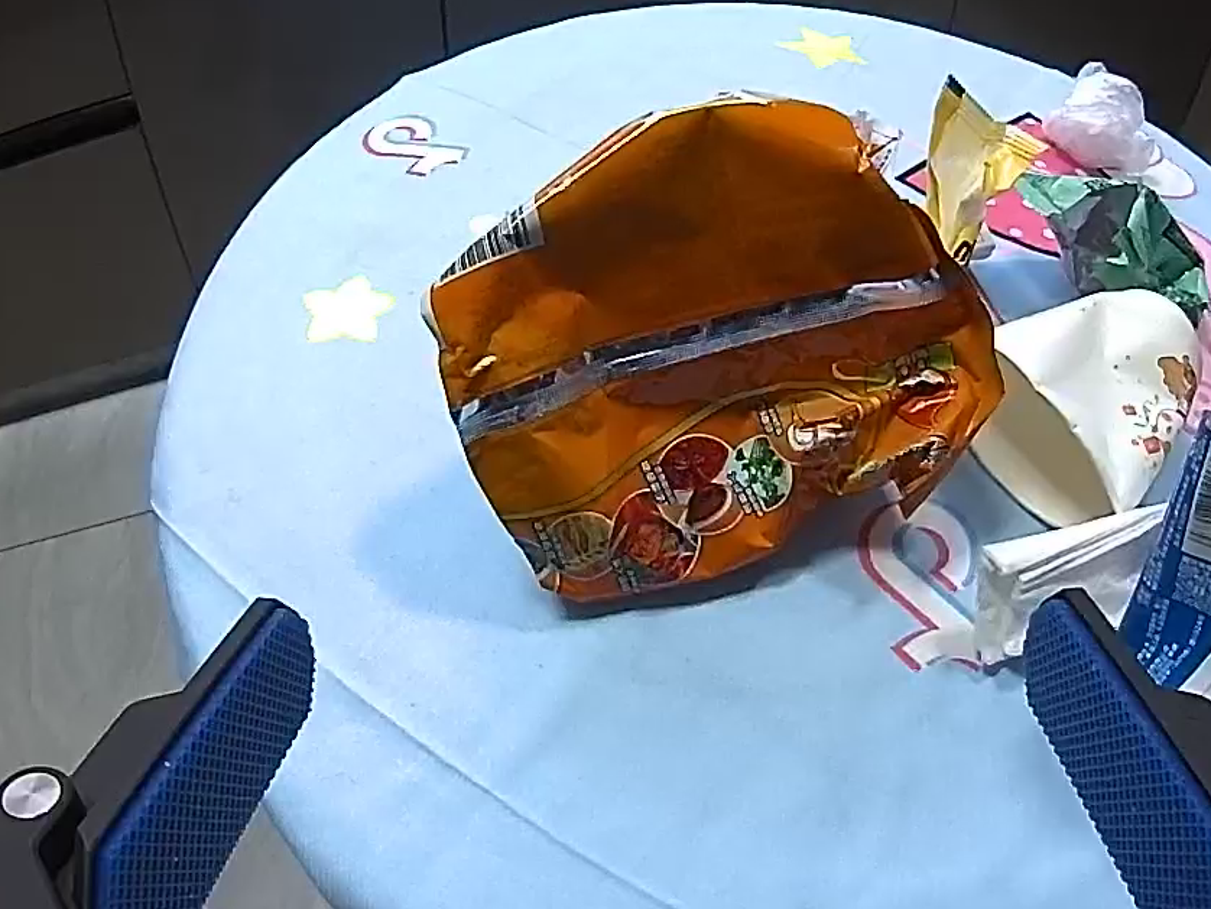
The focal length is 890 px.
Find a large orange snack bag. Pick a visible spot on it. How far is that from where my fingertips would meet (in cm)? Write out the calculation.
Where the fingertips would meet: at (676, 598), depth ~ 13.1 cm
Large orange snack bag: at (700, 347), depth ~ 24.6 cm
Ahead = object depth - fingertip depth = 24.6 - 13.1 = 11.5 cm
Right of the fingertips ~ 0.6 cm
Down from the fingertips ~ -4.0 cm
Straight-line distance = sqrt(ahead**2 + right**2 + down**2) = sqrt(11.5**2 + 0.6**2 + (-4.0)**2) = 12.2 cm
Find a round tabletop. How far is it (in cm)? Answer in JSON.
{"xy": [700, 841], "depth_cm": 20.6}
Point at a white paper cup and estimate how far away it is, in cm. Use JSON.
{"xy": [1097, 398], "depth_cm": 27.4}
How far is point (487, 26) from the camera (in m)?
0.869
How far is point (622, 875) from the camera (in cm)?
19.9
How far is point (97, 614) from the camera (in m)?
0.808
